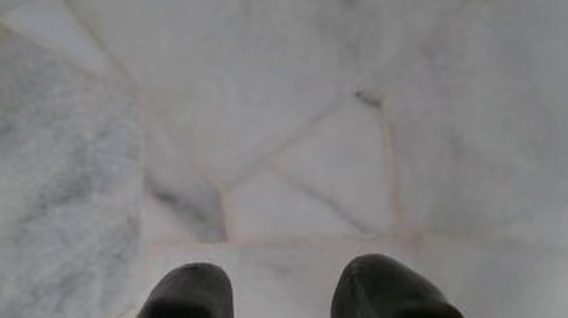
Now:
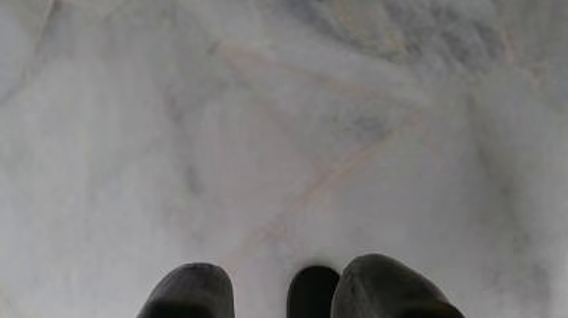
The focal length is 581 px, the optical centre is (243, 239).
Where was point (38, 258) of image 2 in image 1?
[190, 70]
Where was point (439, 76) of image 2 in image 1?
out of view
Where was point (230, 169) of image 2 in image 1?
out of view
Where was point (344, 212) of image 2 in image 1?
[500, 25]
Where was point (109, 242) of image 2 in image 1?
[263, 54]
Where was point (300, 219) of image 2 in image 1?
[456, 31]
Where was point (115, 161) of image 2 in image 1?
out of view
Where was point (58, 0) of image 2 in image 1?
out of view
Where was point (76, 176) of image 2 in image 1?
out of view
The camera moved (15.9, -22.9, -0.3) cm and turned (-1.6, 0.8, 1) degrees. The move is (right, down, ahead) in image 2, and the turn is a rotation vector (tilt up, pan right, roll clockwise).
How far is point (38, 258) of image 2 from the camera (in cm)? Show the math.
In image 1: (190, 70)
Lens distortion: small
Corrected for the turn = (190, 70) rotated by (1.6, -0.8, -1) degrees = (178, 53)
Parallax in y = 53 - 258 = -205 px
Pixels from centre = 53 - 239 = -186 px
Depth = (focal length × move down - pixels from centre × move ahead) / parallax = (581 × (-22.9) - (-186) × (-0.3)) / (-205) = (-13304.9 - 55.8) / (-205) = -13360.7 / (-205) = 65.2 cm
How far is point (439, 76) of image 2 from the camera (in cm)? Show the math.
In image 1: out of view, so can't triangulate
Depth by eye ≈ 63.6 cm
